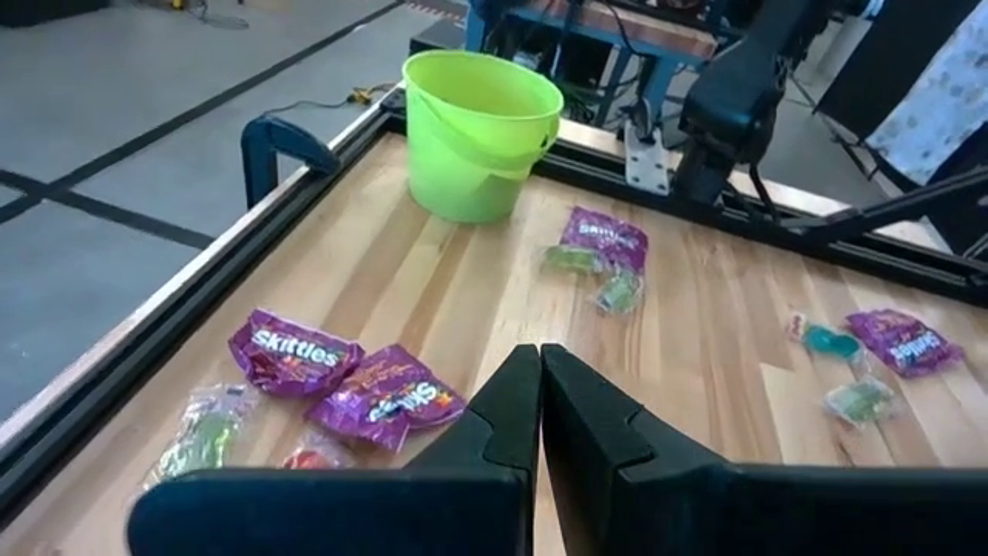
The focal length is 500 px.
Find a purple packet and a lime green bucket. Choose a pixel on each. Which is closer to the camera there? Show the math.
Purple packet: at (297, 362), depth ~ 31.5 cm
Lime green bucket: at (454, 141), depth ~ 41.3 cm
Compare the depths: 31.5 < 41.3
Answer: purple packet
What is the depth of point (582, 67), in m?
2.63
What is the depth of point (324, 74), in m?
2.80
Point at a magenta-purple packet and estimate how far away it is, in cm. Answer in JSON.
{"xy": [903, 342], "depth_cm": 46.0}
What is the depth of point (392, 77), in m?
2.96
